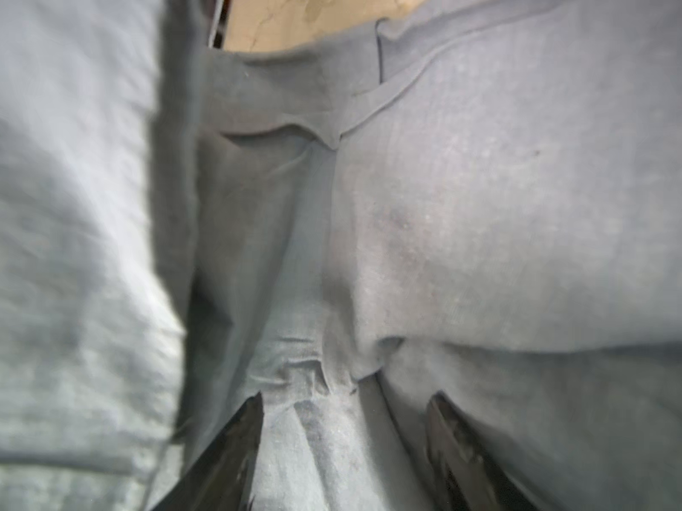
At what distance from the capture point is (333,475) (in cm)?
11.1

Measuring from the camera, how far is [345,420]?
107mm

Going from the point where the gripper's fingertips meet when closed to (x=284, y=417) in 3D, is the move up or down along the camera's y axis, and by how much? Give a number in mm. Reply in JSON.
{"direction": "down", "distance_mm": 18}

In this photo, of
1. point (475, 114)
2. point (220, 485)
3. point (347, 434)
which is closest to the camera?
point (220, 485)

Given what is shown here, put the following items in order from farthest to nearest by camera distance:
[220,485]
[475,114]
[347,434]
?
[347,434] → [475,114] → [220,485]

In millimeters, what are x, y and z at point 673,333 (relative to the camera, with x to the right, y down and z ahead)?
(68, 15, 58)

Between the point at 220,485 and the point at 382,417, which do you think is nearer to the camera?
the point at 220,485

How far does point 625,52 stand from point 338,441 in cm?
13.5

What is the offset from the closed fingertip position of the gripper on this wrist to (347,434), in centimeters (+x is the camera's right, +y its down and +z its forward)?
(0.2, 1.2, 1.2)

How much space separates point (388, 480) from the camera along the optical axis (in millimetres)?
96

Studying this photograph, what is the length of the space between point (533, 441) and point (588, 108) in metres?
0.078

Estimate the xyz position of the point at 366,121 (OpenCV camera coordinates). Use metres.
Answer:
(0.010, -0.050, 0.113)

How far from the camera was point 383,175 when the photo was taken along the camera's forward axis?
4.06 inches

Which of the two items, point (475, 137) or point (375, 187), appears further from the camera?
point (375, 187)

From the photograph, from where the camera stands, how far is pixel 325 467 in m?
0.114

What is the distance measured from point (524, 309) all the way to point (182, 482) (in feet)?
0.289

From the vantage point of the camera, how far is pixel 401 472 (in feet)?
0.312

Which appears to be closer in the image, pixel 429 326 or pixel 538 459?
pixel 538 459

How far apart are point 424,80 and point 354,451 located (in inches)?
4.93

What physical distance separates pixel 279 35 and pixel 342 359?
0.535 ft

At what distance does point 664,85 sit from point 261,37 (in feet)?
0.607

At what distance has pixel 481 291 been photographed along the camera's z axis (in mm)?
82

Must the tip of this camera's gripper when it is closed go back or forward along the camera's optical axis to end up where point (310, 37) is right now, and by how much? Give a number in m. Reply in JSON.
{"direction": "forward", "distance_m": 0.046}

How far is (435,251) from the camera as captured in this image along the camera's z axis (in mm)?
91

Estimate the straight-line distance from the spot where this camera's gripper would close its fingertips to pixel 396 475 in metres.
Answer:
0.026

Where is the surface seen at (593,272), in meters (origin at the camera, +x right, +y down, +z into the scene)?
(0.058, 0.004, 0.065)

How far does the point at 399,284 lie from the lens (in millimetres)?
98
